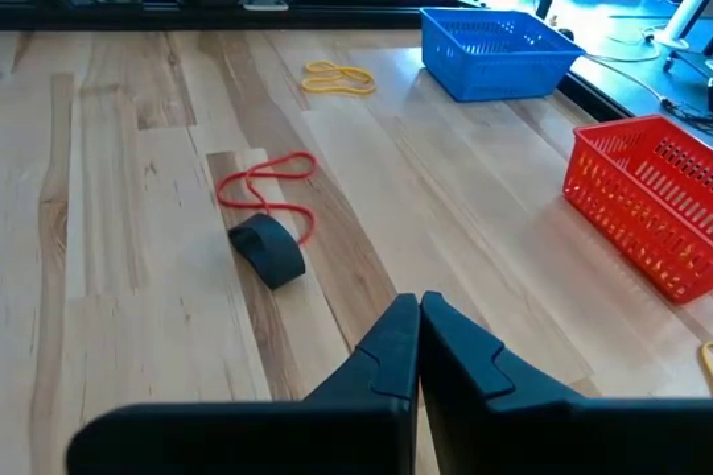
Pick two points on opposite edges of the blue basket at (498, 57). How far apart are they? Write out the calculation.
Actual size ≈ 16.5 cm
Edges: (423, 54), (581, 54)
Size in pixels = 581 − 423 = 158 px
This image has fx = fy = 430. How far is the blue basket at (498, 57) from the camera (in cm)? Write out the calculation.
Depth = focal length × actual size ÷ size in pixels = 430 × 16.5 ÷ 158 = 44.9 cm
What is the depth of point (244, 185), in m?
0.307
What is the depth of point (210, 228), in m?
0.274
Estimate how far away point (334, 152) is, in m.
0.352
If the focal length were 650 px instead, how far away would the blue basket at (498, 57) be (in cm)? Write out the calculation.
Depth = focal length × actual size ÷ size in pixels = 650 × 16.5 ÷ 158 = 67.9 cm
